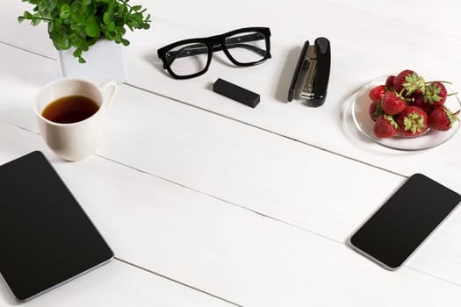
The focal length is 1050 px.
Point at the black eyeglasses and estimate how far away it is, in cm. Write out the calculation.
Position in the image: (205, 47)
Opposite edges: (163, 61), (269, 41)
Size in the image = sqrt((269 - 163)^2 + (61 - 41)^2) = 108 px
Real size ≈ 13.7 cm
Depth = focal length * real size / size in the image = 1050 * 13.7 / 108 = 133.2 cm
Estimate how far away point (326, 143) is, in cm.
126.8
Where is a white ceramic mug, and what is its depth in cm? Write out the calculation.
Position in the image: (77, 131)
Opposite edges: (61, 158), (85, 81)
Size in the image = sqrt((85 - 61)^2 + (158 - 81)^2) = 81 px
Real size ≈ 9.2 cm
Depth = focal length * real size / size in the image = 1050 * 9.2 / 81 = 119.3 cm
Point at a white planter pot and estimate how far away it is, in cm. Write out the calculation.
Position in the image: (96, 63)
Opposite edges: (59, 64), (125, 61)
Size in the image = sqrt((125 - 59)^2 + (64 - 61)^2) = 66 px
Real size ≈ 7.9 cm
Depth = focal length * real size / size in the image = 1050 * 7.9 / 66 = 125.7 cm
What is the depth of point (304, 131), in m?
1.277
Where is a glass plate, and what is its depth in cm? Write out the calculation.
Position in the image: (398, 140)
Opposite edges: (351, 110), (454, 134)
Size in the image = sqrt((454 - 351)^2 + (134 - 110)^2) = 106 px
Real size ≈ 12.8 cm
Depth = focal length * real size / size in the image = 1050 * 12.8 / 106 = 126.8 cm
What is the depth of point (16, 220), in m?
1.163
